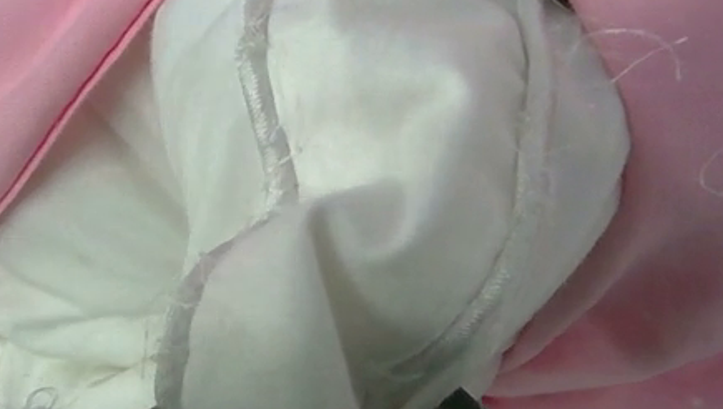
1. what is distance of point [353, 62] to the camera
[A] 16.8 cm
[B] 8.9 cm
B
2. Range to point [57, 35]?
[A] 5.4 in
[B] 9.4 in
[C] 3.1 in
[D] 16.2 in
A
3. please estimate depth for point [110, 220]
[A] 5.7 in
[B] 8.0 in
A
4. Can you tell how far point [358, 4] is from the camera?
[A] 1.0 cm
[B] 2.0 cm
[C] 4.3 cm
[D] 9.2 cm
D
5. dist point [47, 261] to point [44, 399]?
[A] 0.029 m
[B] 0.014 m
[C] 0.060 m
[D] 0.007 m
A
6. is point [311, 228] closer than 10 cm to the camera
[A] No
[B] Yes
B
